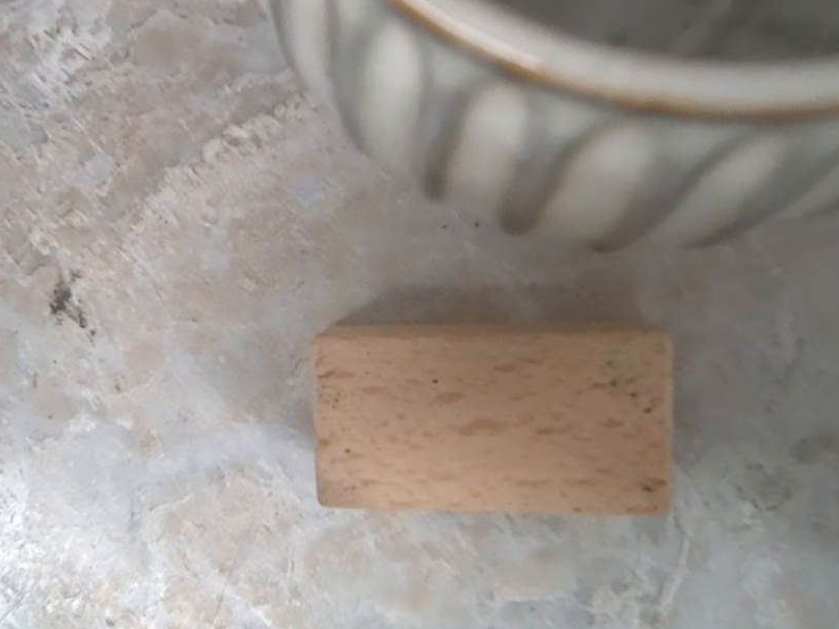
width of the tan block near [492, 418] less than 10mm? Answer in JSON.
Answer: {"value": false}
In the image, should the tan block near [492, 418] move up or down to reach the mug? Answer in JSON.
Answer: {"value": "up"}
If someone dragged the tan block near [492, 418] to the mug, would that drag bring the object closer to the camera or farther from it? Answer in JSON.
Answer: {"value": "closer"}
